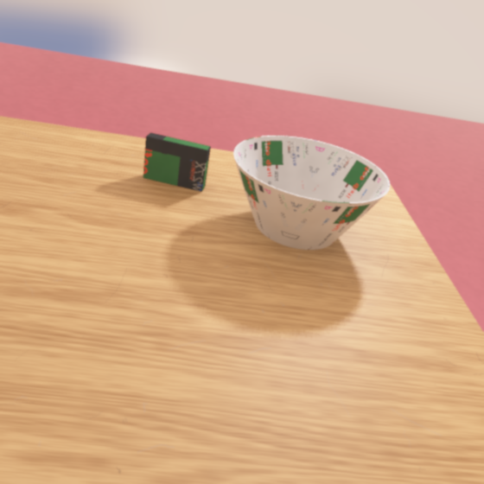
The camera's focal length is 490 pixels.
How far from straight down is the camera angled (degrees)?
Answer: 59 deg.
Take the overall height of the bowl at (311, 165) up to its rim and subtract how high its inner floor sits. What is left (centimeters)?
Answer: 6.7 cm.
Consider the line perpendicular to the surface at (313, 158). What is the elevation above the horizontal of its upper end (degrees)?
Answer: 25 deg.
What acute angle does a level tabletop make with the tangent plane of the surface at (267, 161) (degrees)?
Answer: 64 deg.
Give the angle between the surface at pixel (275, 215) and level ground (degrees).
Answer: 64 deg.
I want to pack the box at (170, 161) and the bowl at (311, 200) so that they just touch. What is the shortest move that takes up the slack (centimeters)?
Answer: 4.4 cm.
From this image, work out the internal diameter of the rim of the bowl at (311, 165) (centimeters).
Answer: 16.0 cm.
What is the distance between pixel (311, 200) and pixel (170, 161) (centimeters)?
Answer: 20.1 cm.
